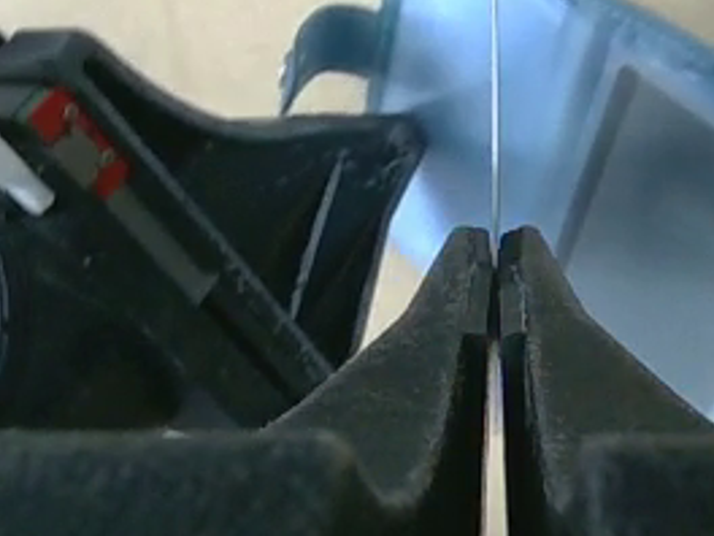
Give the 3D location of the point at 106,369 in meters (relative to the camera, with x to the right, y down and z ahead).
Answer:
(-0.043, 0.017, 0.197)

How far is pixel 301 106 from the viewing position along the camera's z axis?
0.341 metres

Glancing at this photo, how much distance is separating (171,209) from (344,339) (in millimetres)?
72

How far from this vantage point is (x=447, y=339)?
102 mm

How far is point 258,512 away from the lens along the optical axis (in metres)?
0.035

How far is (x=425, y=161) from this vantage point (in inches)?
11.36

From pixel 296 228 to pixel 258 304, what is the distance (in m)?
0.037

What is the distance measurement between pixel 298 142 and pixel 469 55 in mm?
53

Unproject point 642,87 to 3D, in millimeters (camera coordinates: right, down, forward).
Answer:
(60, -38, 217)

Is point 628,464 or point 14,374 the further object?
point 14,374

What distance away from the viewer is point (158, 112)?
0.204m

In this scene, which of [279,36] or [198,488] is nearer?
[198,488]

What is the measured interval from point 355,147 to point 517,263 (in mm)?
140

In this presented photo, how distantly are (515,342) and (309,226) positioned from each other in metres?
0.151

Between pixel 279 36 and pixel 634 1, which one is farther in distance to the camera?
pixel 279 36

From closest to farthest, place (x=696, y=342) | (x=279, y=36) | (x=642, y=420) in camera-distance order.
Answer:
(x=642, y=420), (x=696, y=342), (x=279, y=36)

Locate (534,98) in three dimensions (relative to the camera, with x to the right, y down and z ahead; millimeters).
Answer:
(41, -40, 244)

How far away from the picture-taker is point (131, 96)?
198 millimetres

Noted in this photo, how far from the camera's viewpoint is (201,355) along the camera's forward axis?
20.0 cm

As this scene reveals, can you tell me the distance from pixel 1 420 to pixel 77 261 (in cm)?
2.8

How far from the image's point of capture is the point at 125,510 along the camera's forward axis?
3.5 cm

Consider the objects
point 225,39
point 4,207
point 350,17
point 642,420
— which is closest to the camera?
point 642,420

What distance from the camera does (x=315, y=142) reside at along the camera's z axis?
0.248m
